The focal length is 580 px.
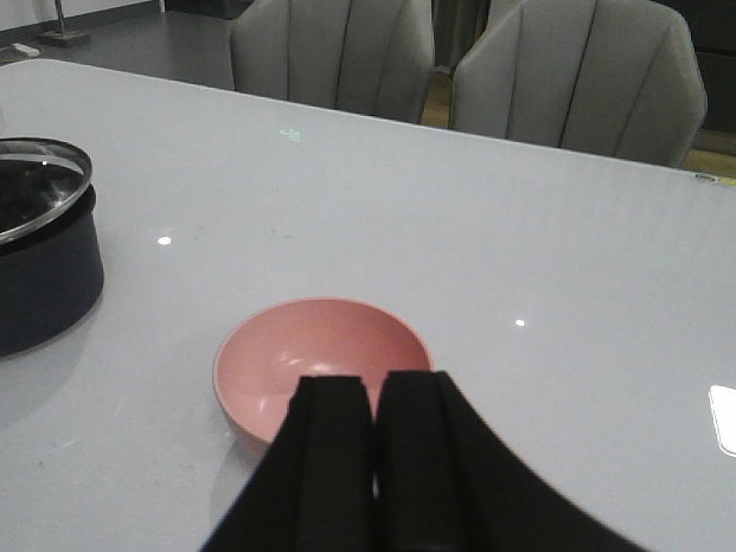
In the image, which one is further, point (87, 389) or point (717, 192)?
point (717, 192)

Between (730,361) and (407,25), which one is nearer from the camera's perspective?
(730,361)

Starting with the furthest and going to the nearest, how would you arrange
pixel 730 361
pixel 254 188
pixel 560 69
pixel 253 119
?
pixel 560 69 > pixel 253 119 > pixel 254 188 > pixel 730 361

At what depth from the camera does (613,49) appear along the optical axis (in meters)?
1.145

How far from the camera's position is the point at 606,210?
70.8 cm

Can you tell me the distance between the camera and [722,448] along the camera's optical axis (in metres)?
0.411

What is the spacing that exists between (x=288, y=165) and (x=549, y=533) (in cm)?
70.8

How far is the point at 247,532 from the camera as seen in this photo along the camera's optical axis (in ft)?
0.246

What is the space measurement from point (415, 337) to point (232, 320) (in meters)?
0.166

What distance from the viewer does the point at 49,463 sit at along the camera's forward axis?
0.354 metres

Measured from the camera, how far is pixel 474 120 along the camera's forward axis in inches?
47.20

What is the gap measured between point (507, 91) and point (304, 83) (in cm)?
48.3

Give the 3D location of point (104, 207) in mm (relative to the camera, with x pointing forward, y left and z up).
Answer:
(613, 277, 72)

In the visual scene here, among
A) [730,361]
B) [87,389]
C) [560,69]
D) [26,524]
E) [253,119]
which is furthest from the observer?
[560,69]

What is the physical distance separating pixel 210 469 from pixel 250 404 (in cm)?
4.4

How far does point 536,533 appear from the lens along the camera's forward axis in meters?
0.073

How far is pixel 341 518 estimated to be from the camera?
0.079m

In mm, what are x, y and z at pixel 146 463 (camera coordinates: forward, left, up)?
(359, 135, -114)

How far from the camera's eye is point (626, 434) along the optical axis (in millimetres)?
413

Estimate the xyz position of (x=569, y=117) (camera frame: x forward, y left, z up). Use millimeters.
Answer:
(1223, -420, 331)

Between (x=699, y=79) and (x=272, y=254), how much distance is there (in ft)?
2.984

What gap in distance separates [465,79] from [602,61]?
0.273 meters

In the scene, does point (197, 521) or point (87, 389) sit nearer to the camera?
point (197, 521)
